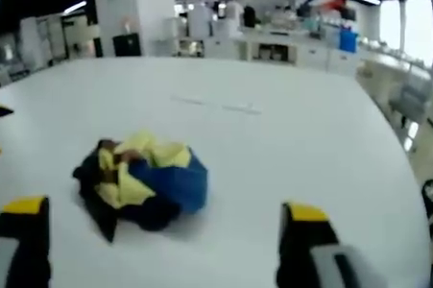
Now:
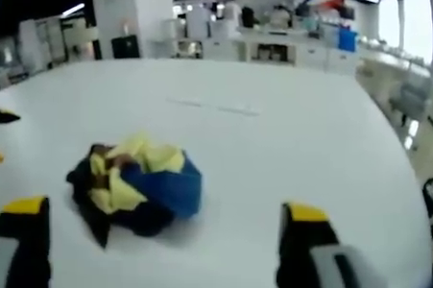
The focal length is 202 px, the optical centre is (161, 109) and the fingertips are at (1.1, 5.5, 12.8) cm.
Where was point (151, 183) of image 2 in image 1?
[158, 178]
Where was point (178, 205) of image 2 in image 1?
[184, 200]
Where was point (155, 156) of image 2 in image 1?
[161, 152]
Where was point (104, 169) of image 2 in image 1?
[112, 164]
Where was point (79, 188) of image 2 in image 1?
[85, 183]
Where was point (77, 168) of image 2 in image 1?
[83, 164]
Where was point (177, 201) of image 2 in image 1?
[183, 195]
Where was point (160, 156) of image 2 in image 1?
[167, 152]
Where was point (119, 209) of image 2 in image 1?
[127, 204]
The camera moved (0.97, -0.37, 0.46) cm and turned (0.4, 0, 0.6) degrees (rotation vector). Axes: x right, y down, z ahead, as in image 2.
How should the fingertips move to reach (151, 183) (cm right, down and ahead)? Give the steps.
Same point in image 1: (158, 178)
Lens distortion: small
Corrected for the turn = (158, 178) rotated by (-0.4, 0, -0.6) degrees = (159, 180)
Shift in x = 159 - 151 = 8 px, too small to triangulate
Depth: about 22.6 cm
Right of the camera: about -1.2 cm
Down from the camera: about 8.7 cm
From the fingertips = (right, down, depth) - fingertips = (-1.2, 8.7, 22.6) - (1.1, 5.5, 12.8) = (-2.3, 3.2, 9.8) cm
Between the fingers? no
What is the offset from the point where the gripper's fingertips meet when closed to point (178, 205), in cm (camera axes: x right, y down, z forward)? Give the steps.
Same point in image 1: (184, 200)
Lens distortion: small
Corrected for the turn = (184, 200) rotated by (-0.4, 0, -0.6) degrees = (185, 201)
Shift in x = 185 - 178 = 7 px, too small to triangulate
Depth: about 21.6 cm
Right of the camera: about 2.0 cm
Down from the camera: about 11.3 cm
From the fingertips = (right, down, depth) - fingertips = (2.0, 11.3, 21.6) - (1.1, 5.5, 12.8) = (0.9, 5.8, 8.8) cm
Between the fingers? no
